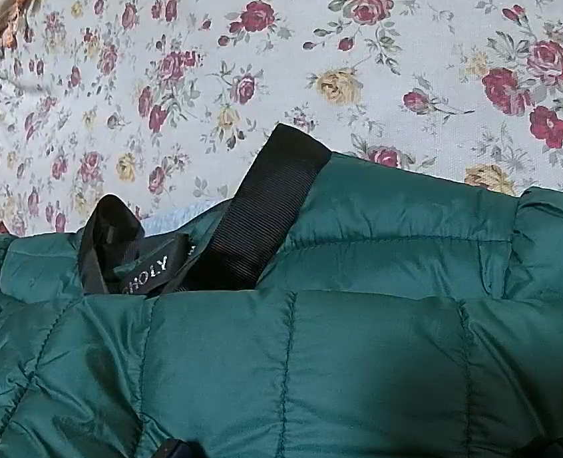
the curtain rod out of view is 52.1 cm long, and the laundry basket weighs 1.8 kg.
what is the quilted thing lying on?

it's lying on a light fabric with a floral print.

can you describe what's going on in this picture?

a puffy green quilted item, probably a jacket, is lying on a cream fabric printed with red, pink and yellow roses. black straps or ribbons stick out from it, and one has pale lettering on it.

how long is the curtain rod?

the curtain rod is 52.1 cm long.

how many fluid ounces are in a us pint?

16 fluid ounces

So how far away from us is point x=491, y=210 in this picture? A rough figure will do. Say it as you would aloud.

one hundred thirty-six millimetres

